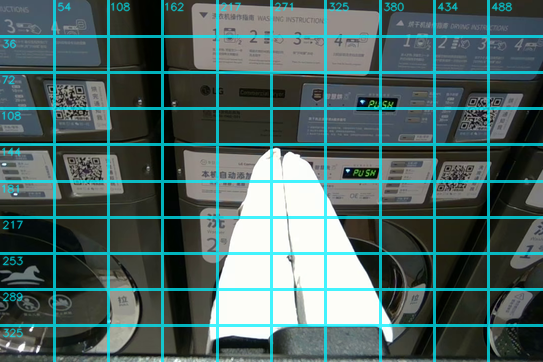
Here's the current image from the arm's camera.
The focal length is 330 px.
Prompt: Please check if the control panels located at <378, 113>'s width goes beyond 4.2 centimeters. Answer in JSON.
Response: {"estimate": true}

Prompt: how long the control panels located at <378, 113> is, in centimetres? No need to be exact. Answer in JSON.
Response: {"estimate_cm": 28}

